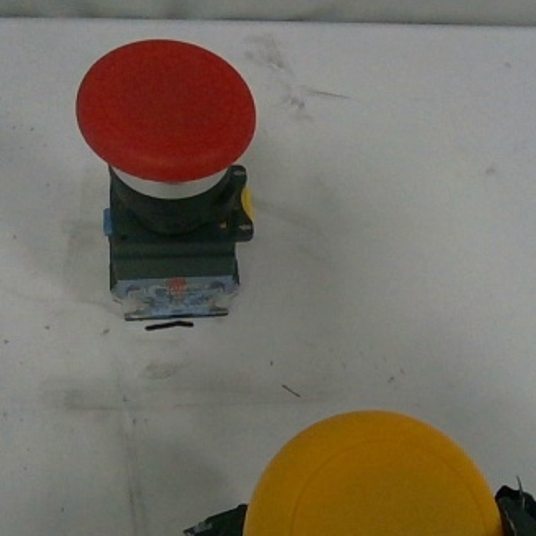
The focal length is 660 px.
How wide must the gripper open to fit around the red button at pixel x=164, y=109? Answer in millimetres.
38mm

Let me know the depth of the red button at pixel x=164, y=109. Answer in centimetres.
14cm

